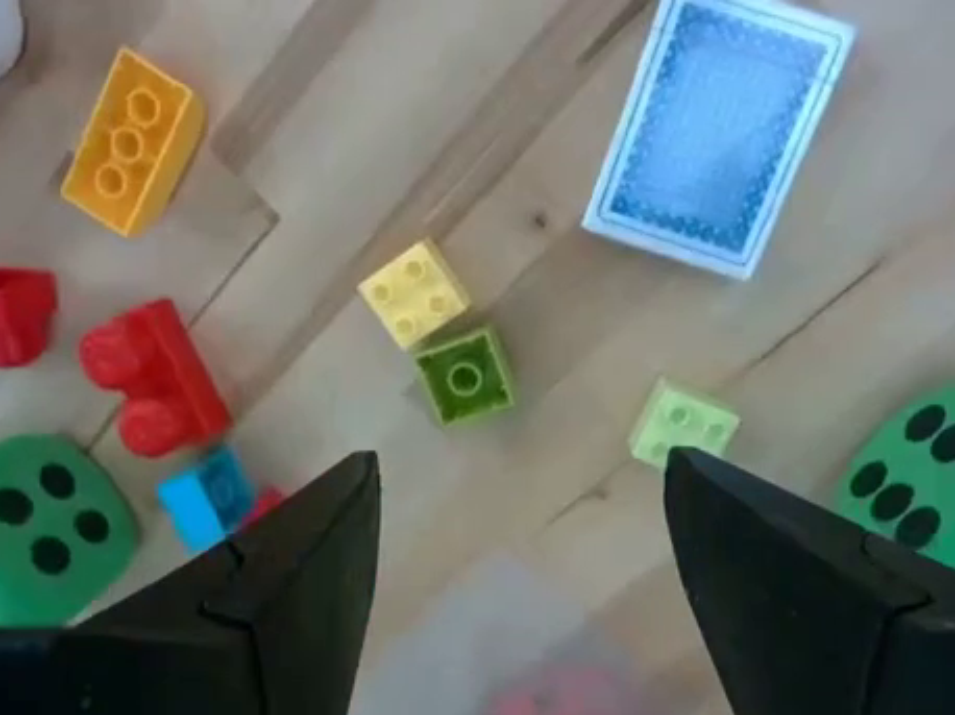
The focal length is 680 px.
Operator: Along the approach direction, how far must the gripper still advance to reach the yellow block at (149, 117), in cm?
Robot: 18.4 cm
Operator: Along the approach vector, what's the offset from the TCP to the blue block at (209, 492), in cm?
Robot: 16.0 cm
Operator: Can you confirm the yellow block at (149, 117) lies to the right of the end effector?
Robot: Nope
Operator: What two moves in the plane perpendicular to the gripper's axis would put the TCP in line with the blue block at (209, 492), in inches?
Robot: Left by 4.9 in, down by 3.7 in
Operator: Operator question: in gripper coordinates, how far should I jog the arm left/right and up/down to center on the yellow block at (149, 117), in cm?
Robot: Left by 13.7 cm, up by 5.7 cm
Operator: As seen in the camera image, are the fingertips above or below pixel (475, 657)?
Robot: Above
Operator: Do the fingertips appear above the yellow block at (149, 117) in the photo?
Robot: Nope
